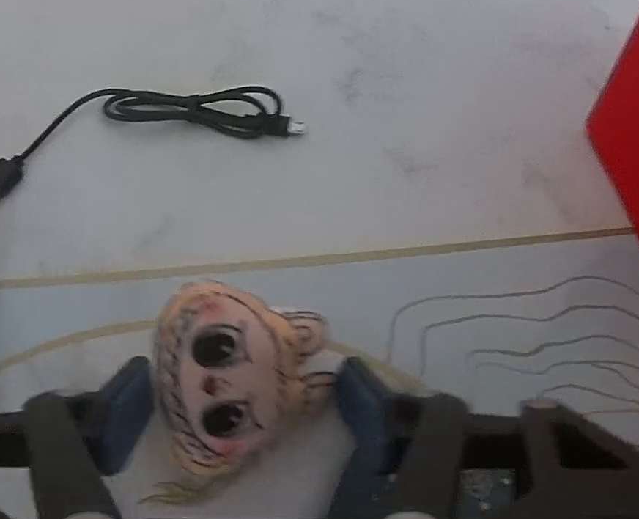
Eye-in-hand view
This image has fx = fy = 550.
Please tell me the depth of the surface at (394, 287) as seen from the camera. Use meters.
0.195
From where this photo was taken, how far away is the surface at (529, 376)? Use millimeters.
181
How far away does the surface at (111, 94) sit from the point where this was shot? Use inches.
9.0
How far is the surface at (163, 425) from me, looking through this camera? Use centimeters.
15.5
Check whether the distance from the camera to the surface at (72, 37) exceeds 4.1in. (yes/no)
yes
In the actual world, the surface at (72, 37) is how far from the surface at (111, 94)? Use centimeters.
6.6
